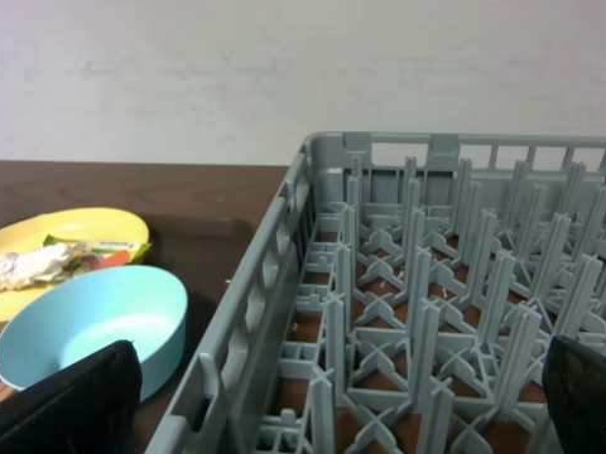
Question: Determine whether the spot at pixel 364,78 is positioned at a distance of less than 38 inches from the camera. Return JSON.
Answer: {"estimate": true}

Question: Determine whether the spot at pixel 125,327 is positioned at a distance of less than 8 inches from the camera. Return JSON.
Answer: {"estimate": false}

Question: Determine whether the spot at pixel 89,96 is positioned at a distance of less than 40 inches from the camera. Return JSON.
Answer: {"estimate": true}

Question: Determine whether the spot at pixel 513,136 is positioned at a distance of less than 7 inches from the camera. Return JSON.
Answer: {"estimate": false}

Question: Determine whether the spot at pixel 268,100 is positioned at a distance of less than 40 inches from the camera. Return JSON.
Answer: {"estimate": true}

